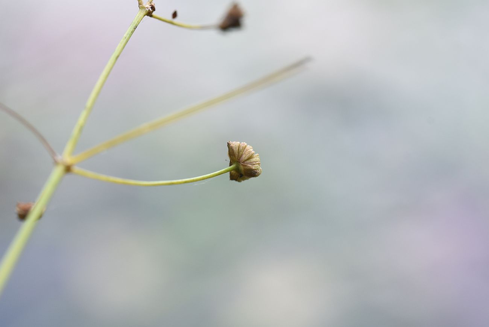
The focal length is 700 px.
camera depth of the seed pod at (243, 161): 10.9 centimetres
lens-to-slender branch at (185, 112) distance: 8.1 centimetres
